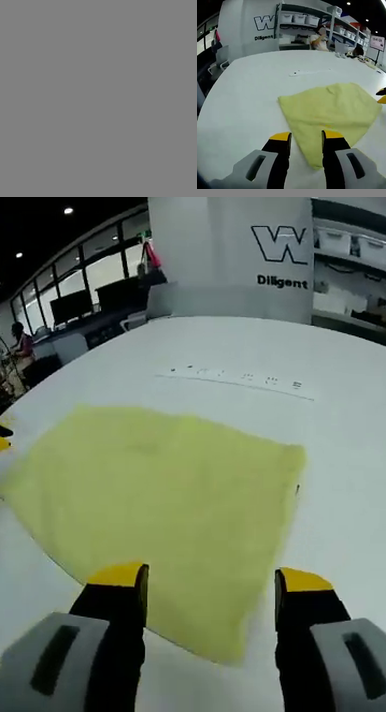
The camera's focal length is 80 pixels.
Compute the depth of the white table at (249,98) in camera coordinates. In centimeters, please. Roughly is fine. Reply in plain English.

The range from the camera to the white table at (249,98) is 26 cm.

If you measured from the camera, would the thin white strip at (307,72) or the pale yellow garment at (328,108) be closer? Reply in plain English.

The thin white strip at (307,72) and the pale yellow garment at (328,108) differ in depth, and the closer of them is the pale yellow garment.

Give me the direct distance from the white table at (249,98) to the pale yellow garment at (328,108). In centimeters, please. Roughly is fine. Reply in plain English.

From the white table at (249,98) to the pale yellow garment at (328,108) it is 25 cm.

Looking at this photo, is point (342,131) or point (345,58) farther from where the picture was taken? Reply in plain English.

Comparing point (342,131) with point (345,58), the object at greater depth is point (345,58).

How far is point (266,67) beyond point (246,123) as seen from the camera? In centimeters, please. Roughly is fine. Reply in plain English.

Measured from the camera, point (266,67) sits behind point (246,123) by 27 cm.

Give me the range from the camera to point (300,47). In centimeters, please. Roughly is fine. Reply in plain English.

The distance from the camera to point (300,47) comes out to 222 cm.

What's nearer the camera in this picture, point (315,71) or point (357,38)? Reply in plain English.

Between point (357,38) and point (315,71), the nearer to the camera turns out to be point (315,71).

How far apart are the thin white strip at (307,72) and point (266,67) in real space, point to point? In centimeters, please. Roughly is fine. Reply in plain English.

In the real scene, the thin white strip at (307,72) and point (266,67) are separated by 24 cm, point to point.

